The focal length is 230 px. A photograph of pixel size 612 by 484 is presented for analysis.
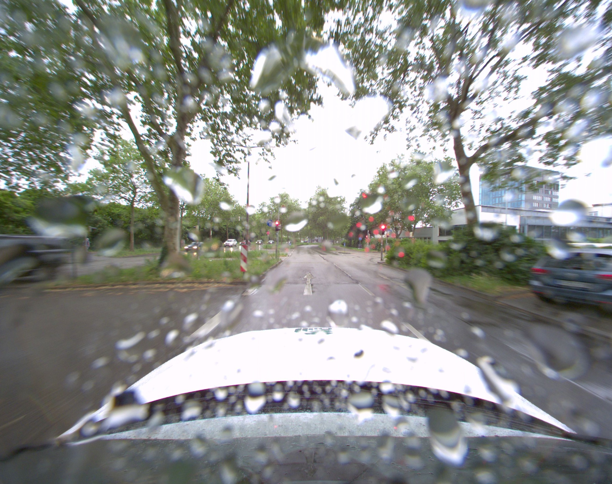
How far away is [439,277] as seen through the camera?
959 cm

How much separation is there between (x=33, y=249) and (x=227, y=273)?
7.69 m

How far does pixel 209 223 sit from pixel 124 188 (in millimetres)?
25948

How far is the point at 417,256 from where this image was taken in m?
12.7

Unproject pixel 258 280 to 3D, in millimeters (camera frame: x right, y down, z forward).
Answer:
(-1978, 1501, 8744)

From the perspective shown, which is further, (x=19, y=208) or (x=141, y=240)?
(x=141, y=240)

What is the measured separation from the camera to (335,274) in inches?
409

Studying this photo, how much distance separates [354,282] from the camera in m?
8.40

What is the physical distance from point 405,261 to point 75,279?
1575 centimetres

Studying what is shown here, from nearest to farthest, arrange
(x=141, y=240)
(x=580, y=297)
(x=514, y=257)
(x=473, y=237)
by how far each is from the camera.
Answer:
(x=580, y=297)
(x=514, y=257)
(x=473, y=237)
(x=141, y=240)

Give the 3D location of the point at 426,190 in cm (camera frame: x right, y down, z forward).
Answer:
(2068, -890, 4083)

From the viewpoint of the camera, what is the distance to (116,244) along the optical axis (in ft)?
97.7

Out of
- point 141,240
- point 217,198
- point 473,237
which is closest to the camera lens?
point 473,237

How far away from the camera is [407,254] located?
46.6ft

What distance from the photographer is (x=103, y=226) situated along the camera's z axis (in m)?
27.3

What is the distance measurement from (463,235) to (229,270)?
33.3ft

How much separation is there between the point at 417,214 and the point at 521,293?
42.8m

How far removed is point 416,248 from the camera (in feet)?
42.9

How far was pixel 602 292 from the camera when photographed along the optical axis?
4.81m

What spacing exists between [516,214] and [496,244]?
179 ft

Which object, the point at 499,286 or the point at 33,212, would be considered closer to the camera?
the point at 499,286

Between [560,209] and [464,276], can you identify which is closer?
[464,276]

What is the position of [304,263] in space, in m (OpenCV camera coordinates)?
(-0.37, 1.54, 15.53)
